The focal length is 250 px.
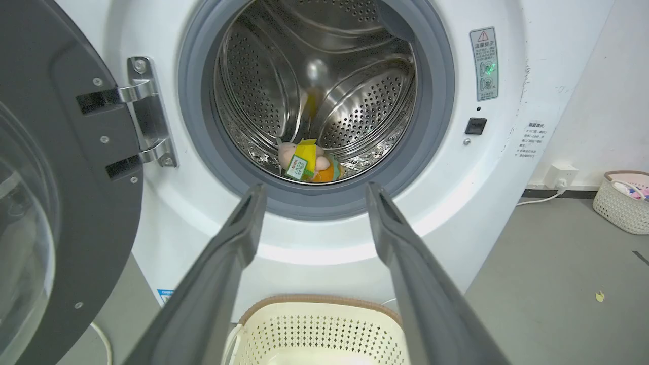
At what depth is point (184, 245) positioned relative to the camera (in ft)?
1.33

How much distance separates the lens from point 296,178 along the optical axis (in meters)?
0.51

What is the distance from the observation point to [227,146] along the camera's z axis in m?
0.40

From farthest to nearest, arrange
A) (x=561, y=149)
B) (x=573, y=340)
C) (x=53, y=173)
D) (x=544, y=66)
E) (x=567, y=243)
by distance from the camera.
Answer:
(x=561, y=149), (x=567, y=243), (x=573, y=340), (x=544, y=66), (x=53, y=173)

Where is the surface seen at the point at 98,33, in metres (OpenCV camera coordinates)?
(-0.235, -0.152, 0.246)

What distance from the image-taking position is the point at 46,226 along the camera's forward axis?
0.19 metres

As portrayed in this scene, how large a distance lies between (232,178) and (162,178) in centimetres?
10.1

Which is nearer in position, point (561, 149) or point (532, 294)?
point (532, 294)

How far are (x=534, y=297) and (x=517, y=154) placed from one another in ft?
1.88

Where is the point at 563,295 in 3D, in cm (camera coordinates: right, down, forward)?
(66.2, 32.3, 64.4)

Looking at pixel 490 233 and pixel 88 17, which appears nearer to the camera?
pixel 88 17

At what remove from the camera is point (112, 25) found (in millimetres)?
248

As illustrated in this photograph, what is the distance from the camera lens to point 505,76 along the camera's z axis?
0.28m

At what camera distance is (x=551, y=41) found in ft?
0.81

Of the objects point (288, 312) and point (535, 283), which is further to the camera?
point (535, 283)

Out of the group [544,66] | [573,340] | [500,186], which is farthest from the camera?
[573,340]

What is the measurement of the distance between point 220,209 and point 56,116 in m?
0.22

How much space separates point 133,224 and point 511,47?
1.612ft

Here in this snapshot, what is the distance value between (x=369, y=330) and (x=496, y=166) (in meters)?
0.37

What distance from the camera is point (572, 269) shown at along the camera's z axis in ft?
2.34

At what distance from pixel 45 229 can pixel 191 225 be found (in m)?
0.20

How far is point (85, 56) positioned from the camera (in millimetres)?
218

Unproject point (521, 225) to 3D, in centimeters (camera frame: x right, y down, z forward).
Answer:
(71.9, 17.4, 87.2)
